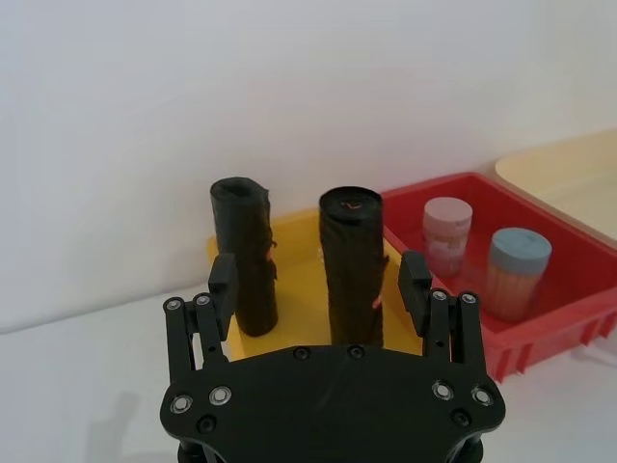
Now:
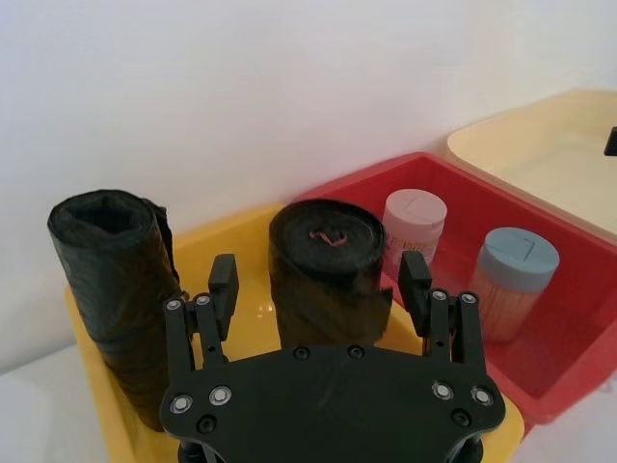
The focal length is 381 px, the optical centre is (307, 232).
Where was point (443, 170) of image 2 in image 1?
[488, 186]
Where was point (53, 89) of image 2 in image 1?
[215, 122]
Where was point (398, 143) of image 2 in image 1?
[450, 163]
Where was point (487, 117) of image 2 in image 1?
[541, 144]
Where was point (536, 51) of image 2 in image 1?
[593, 87]
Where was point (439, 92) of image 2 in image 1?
[488, 123]
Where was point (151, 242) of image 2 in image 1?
[259, 204]
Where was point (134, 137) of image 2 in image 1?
[254, 150]
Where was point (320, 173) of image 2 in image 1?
[380, 182]
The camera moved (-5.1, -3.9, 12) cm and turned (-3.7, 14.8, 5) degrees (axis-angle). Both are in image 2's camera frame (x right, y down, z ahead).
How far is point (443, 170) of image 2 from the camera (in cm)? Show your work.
In image 1: (488, 186)
Lens distortion: small
With the camera's turn undone = (488, 186) rotated by (3.7, -14.8, -5) degrees = (374, 155)
Shift in x = 374 - 443 = -69 px
Pixels from centre = 374 - 307 = 67 px
Depth = (focal length · move right - pixels from centre · move ahead) / shift = (381 · (-5.1) - 67 · 12) / (-69) = (-1943.1 - 804) / (-69) = -2747.1 / (-69) = 39.8 cm
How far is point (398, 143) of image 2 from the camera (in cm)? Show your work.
In image 1: (450, 163)
Lens distortion: small
With the camera's turn undone = (450, 163) rotated by (3.7, -14.8, -5) degrees = (340, 134)
Shift in x = 340 - 398 = -58 px
Pixels from centre = 340 - 307 = 33 px
Depth = (focal length · move right - pixels from centre · move ahead) / shift = (381 · (-5.1) - 33 · 12) / (-58) = (-1943.1 - 396) / (-58) = -2339.1 / (-58) = 40.3 cm
